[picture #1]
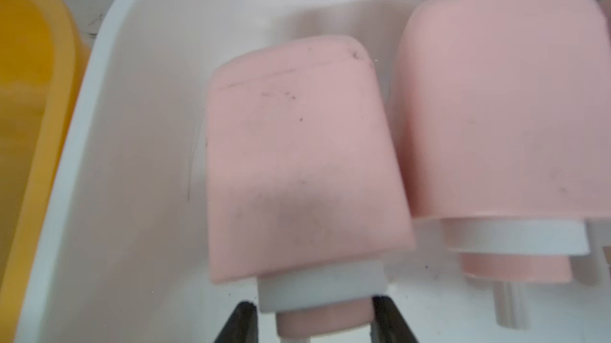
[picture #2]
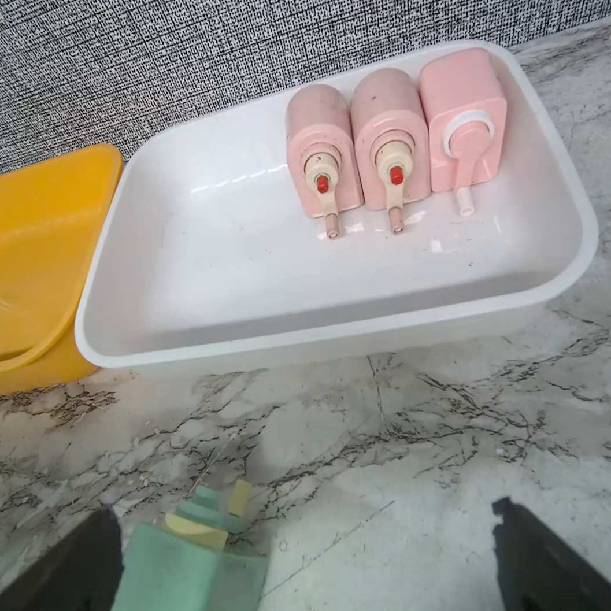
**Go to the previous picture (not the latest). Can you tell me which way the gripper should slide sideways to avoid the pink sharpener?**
Left.

